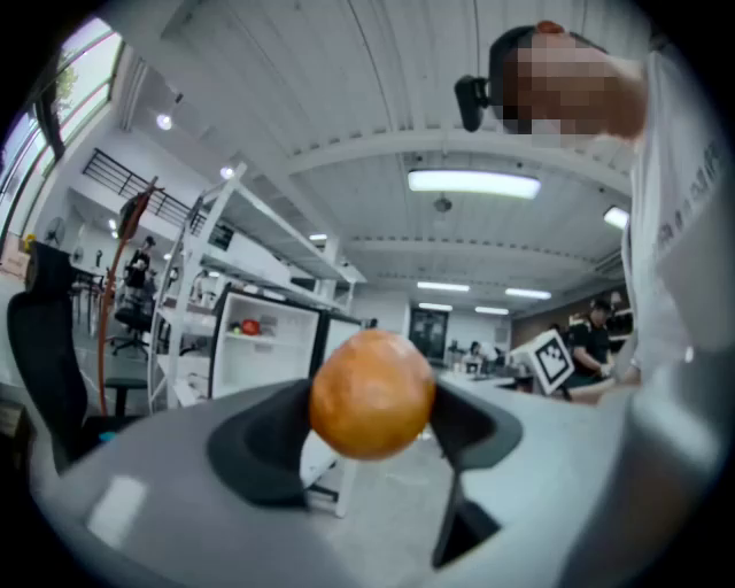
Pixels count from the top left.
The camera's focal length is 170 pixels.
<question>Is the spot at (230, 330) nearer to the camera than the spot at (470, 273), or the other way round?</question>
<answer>The spot at (230, 330).</answer>
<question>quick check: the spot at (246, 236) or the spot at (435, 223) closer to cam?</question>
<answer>The spot at (246, 236).</answer>
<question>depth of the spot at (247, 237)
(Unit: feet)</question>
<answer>Approximately 4.9 feet.</answer>
